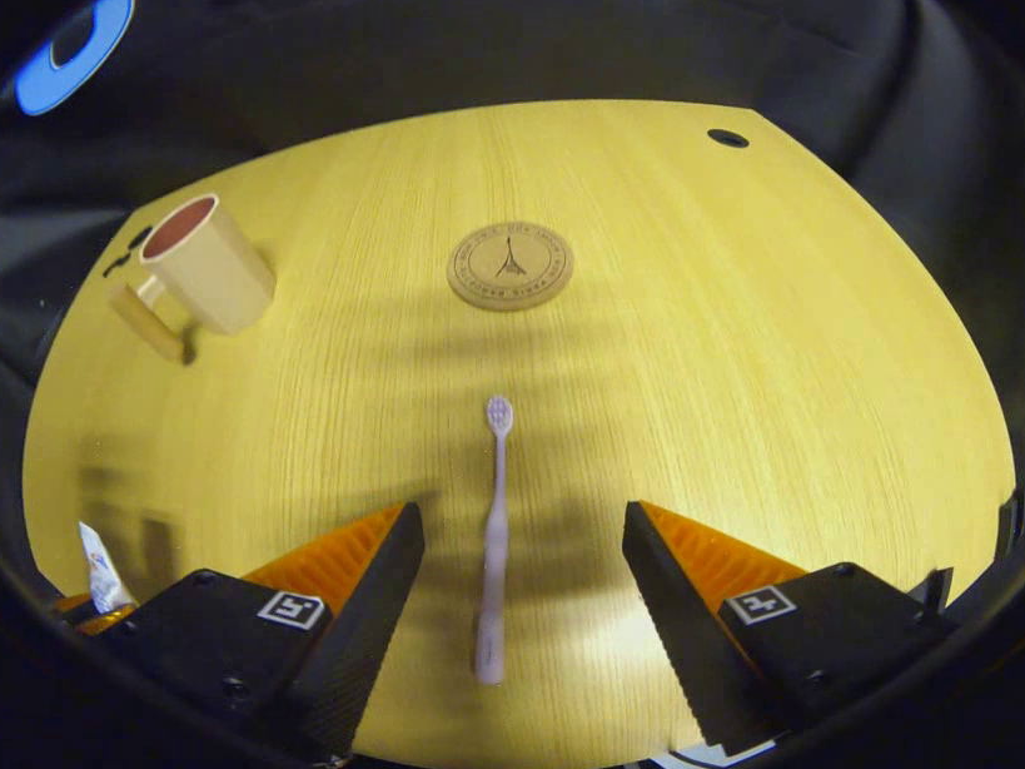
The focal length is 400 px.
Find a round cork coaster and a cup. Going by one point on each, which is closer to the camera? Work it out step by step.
Round cork coaster: pixel (511, 263), depth ≈ 28.1 cm
Cup: pixel (199, 257), depth ≈ 20.9 cm
Compare the depths: 20.9 < 28.1
Answer: cup
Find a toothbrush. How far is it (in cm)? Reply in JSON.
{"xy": [499, 413], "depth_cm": 21.7}
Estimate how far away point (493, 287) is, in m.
0.270
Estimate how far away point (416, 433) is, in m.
0.216
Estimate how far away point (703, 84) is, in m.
0.409
